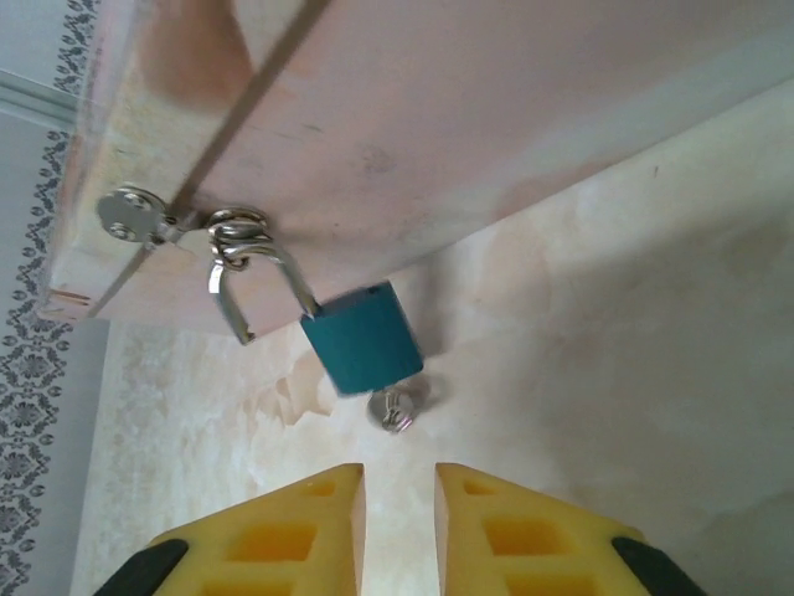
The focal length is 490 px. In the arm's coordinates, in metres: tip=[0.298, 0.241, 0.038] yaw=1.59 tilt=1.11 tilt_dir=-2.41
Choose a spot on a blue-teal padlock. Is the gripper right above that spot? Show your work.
Blue-teal padlock: pixel (360, 334)
Going straight down, the gripper lands at: (501, 481)
Error right in the picture: about -0.019 m
Error up in the picture: about 0.034 m
Picture right, in the arm's axes = (cos(yaw), sin(yaw)) = (cos(1.59), sin(1.59)) = (-0.019, 1.000)
Picture up, in the arm's axes = (-sin(yaw), cos(yaw)) = (-1.000, -0.019)
Move = error right * picture right + error up * picture up = -0.019 * (-0.019, 1.000) + 0.034 * (-1.000, -0.019) = (-0.034, -0.020) m
Goal = tip + move = (0.298, 0.241) + (-0.034, -0.020) = (0.264, 0.221) m
Length of the move = sqrt((-0.034)^2 + (-0.020)^2) = 0.039 m
Lined up (within 0.02 m)? 0.039 >= 0.02, so no
